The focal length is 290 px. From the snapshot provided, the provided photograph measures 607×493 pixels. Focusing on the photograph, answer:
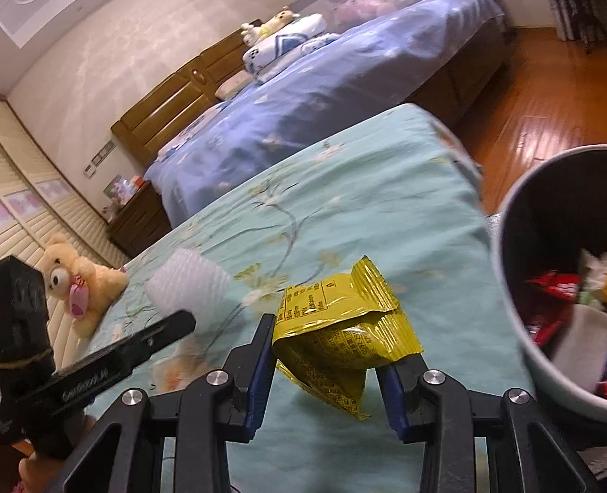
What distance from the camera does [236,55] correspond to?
7.294ft

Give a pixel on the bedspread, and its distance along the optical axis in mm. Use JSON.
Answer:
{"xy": [364, 215], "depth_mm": 224}

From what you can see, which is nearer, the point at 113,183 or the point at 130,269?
the point at 130,269

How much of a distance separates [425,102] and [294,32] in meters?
1.123

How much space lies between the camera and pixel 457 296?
0.135 m

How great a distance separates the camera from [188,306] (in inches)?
8.47

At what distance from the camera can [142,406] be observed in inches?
2.43

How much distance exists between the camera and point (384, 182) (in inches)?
9.27

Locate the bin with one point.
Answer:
(602, 282)

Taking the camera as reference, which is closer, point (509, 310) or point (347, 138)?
point (509, 310)

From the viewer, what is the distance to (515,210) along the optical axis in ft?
0.547

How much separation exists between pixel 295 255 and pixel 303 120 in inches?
18.37

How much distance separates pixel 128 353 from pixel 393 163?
0.808ft

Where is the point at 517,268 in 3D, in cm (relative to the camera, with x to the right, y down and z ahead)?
(15.3, 1.6, 17.1)

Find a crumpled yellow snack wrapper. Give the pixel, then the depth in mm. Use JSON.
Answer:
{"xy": [345, 329], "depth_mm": 93}

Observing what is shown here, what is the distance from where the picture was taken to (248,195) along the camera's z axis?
39.9 cm

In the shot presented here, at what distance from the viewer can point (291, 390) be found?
0.520ft

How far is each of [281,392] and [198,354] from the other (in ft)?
0.356

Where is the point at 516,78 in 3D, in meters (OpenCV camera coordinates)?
(1.067, -0.867, 1.021)

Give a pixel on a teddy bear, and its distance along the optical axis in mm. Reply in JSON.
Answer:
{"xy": [78, 282], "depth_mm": 467}
